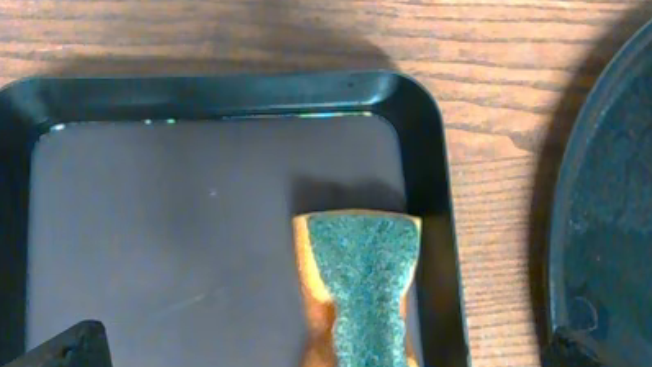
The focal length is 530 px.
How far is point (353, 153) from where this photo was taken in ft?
0.851

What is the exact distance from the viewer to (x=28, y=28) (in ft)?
0.817

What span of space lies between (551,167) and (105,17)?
0.236m

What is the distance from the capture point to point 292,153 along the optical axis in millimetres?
255

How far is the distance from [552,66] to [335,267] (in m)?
0.167

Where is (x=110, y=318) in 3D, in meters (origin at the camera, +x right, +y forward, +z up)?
(-0.093, 0.232, -0.058)

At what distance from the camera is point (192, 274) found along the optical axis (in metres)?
0.240

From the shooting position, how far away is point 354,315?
0.217 metres

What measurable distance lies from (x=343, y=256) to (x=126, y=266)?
0.097 m

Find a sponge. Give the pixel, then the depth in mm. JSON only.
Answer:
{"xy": [362, 326], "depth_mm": 216}

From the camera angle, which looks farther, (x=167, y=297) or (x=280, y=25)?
(x=280, y=25)

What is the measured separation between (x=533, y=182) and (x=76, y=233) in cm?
22.0

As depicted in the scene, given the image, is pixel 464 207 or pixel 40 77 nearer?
pixel 40 77

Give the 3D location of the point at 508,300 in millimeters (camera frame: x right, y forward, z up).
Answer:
(88, 258, -56)

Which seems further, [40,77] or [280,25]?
[280,25]

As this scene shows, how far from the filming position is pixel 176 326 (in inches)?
9.25

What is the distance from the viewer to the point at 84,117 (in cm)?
24.2

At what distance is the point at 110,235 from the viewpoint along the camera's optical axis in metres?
0.238
